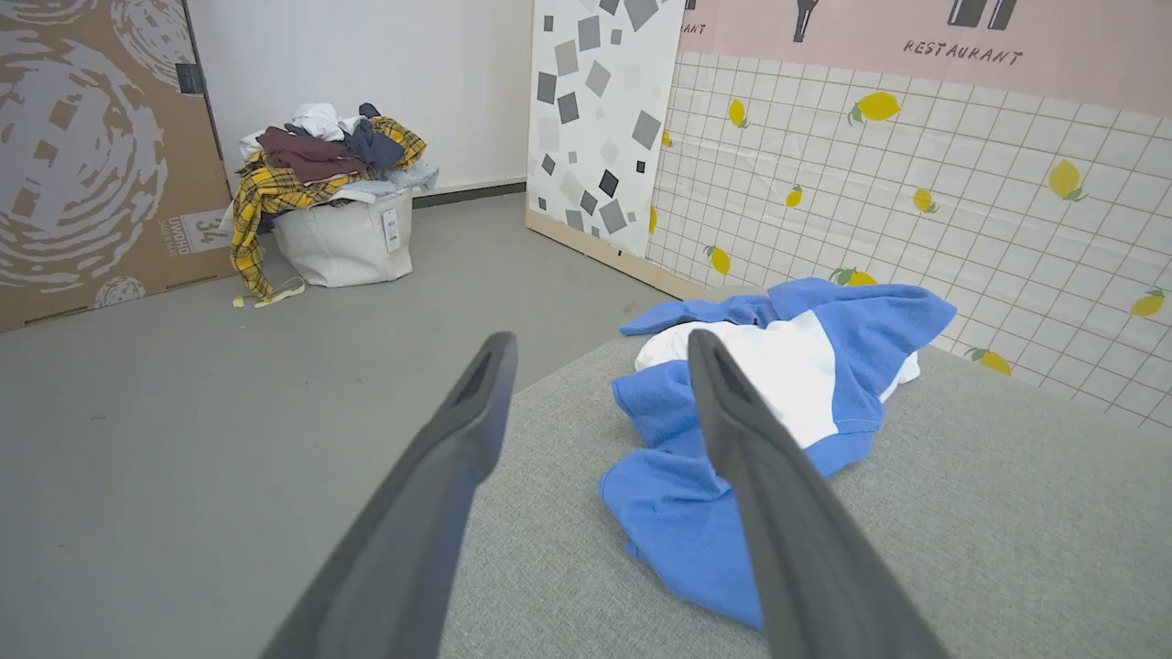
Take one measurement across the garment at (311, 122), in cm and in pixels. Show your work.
True size ~ 12.7 cm
Opposite edges: (289, 122), (339, 122)
Apparent size = 339 - 289 = 50 px
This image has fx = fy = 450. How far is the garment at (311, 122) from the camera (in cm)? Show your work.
Distance from the camera = focal length * true size / apparent size = 450 * 12.7 / 50 = 114.3 cm
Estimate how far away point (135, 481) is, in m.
0.703
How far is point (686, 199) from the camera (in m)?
1.195
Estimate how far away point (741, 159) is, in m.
1.060
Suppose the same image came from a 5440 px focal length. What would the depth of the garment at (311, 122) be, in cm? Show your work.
Distance from the camera = focal length * true size / apparent size = 5440 * 12.7 / 50 = 1381.8 cm
